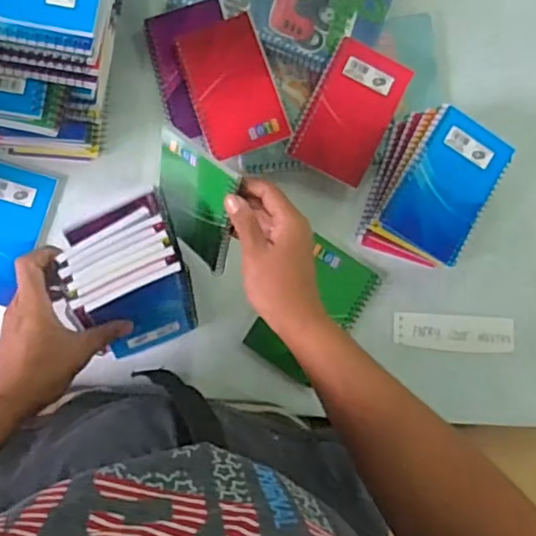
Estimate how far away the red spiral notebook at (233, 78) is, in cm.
59.4
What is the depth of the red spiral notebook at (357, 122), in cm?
60.2
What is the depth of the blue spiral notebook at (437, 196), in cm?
57.9
